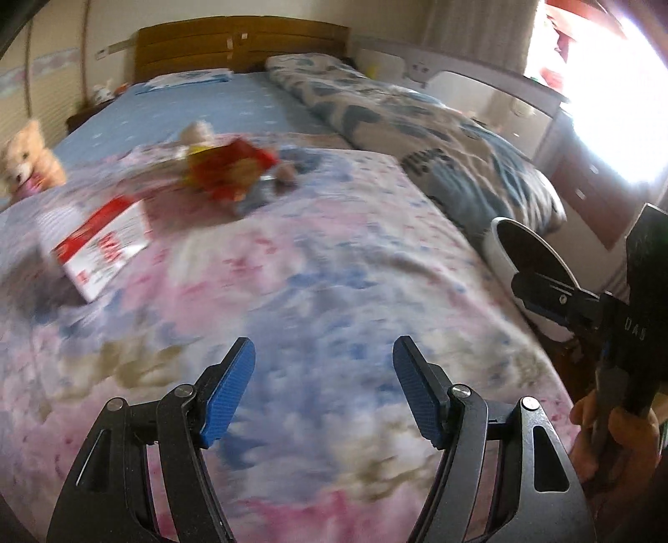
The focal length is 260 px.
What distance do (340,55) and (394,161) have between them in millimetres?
2081

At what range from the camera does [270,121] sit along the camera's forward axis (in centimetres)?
70.7

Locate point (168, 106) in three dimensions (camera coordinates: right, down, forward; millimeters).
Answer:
(-668, -731, 797)

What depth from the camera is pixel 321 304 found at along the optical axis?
0.606 feet

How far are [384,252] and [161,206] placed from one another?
0.775 feet

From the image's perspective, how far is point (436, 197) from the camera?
42.7 centimetres

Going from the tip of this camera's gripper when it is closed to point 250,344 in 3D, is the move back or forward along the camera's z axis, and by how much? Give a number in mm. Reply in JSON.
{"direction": "back", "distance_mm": 21}

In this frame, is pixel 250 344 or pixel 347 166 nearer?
pixel 250 344

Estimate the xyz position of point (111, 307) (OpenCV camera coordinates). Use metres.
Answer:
(-0.162, 0.025, 0.148)

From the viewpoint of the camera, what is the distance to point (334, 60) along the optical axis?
1.488 meters

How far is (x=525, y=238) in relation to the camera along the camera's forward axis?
32.3 cm

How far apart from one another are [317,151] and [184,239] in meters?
0.254

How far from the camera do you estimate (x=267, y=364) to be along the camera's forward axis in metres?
0.148

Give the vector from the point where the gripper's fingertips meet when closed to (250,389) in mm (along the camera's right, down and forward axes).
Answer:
(-41, 32, 5)

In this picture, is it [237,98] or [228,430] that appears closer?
[228,430]

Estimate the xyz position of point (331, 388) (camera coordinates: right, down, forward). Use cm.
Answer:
(0.6, 6.8, 14.4)

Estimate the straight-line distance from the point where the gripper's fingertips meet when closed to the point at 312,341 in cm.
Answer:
3.5

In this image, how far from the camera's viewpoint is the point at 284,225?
23.7cm

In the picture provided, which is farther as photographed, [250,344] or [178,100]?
[178,100]

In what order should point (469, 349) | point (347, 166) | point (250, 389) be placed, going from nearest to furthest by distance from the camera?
point (250, 389) → point (469, 349) → point (347, 166)

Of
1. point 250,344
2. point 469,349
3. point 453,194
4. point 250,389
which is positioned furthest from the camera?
point 453,194

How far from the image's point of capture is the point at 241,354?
98 millimetres

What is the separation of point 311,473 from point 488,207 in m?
0.503

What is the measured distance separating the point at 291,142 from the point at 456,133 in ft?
1.448

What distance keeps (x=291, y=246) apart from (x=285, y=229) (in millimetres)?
24

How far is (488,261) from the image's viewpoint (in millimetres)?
261

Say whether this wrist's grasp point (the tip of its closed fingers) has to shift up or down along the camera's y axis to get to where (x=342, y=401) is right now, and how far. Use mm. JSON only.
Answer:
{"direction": "down", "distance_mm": 40}
